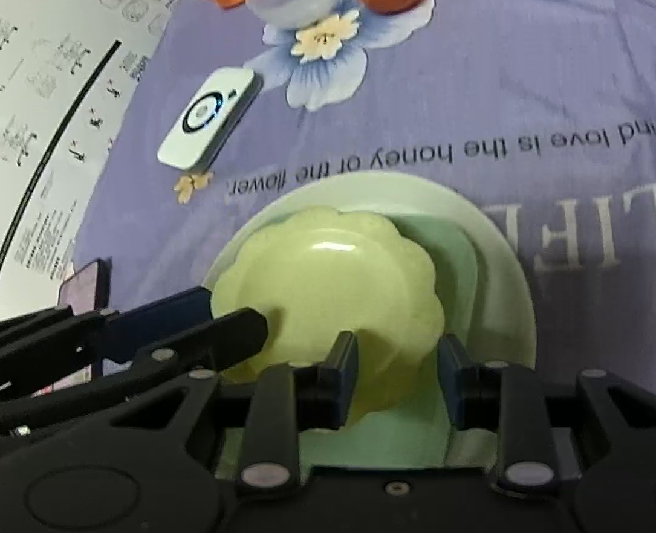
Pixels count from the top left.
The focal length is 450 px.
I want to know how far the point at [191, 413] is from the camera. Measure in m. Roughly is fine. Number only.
0.08
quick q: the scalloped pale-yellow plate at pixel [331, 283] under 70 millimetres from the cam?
No
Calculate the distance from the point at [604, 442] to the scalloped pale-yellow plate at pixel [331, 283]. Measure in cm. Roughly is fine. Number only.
13
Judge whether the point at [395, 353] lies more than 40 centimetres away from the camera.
No
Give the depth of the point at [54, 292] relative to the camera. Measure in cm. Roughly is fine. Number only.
42
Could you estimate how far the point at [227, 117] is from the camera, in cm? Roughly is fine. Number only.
33
